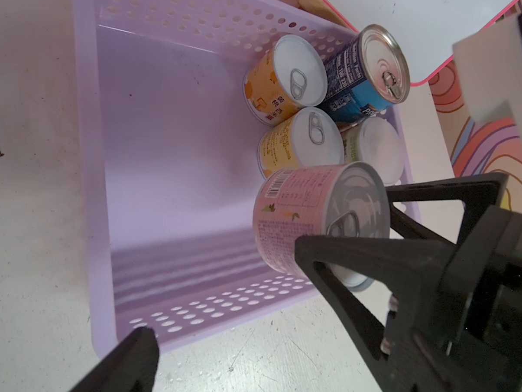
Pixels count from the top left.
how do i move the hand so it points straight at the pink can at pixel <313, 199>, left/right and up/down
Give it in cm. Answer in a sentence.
The lateral and vertical move bringing the gripper in line with the pink can at pixel <313, 199> is 2.2 cm right and 0.3 cm up.
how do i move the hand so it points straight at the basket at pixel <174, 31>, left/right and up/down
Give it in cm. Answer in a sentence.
The lateral and vertical move bringing the gripper in line with the basket at pixel <174, 31> is 9.8 cm left and 8.1 cm up.
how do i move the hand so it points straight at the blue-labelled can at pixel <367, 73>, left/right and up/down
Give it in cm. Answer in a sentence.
The lateral and vertical move bringing the gripper in line with the blue-labelled can at pixel <367, 73> is 9.3 cm right and 4.6 cm up.
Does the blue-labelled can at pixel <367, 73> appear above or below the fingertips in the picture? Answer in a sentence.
In the picture, the blue-labelled can at pixel <367, 73> is above the fingertips.
